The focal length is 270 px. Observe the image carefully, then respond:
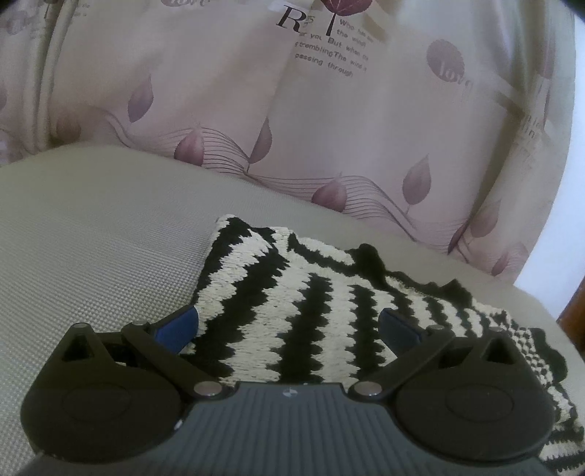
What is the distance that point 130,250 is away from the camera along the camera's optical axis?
20.2cm

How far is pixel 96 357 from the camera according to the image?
0.199ft

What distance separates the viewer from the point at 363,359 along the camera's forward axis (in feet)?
0.496

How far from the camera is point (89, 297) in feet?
0.477

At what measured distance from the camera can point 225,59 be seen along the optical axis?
1.152ft

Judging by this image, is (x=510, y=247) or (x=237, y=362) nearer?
(x=237, y=362)

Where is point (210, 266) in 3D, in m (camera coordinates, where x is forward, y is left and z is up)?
(0.187, 0.055, -0.016)

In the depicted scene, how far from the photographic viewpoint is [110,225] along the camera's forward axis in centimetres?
22.1

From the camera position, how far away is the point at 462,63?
0.312 m

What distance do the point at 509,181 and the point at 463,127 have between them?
129 mm

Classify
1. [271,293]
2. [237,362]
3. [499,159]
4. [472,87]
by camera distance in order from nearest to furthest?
[237,362], [271,293], [472,87], [499,159]

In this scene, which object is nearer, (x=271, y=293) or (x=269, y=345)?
(x=269, y=345)

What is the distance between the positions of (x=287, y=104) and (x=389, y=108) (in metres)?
0.160

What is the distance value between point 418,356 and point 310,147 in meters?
0.369

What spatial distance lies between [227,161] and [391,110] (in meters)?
0.280

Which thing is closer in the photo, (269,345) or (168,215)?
(269,345)

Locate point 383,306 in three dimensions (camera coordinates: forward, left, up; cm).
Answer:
(21.2, -7.9, -5.2)

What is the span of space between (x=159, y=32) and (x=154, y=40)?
16 millimetres

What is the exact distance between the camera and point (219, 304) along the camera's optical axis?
0.157 meters

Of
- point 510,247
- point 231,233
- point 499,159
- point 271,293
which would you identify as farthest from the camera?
point 510,247

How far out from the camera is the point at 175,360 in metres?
0.071

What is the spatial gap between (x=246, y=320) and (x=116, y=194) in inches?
9.50

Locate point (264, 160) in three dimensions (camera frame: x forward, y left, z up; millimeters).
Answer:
(412, 37, 130)
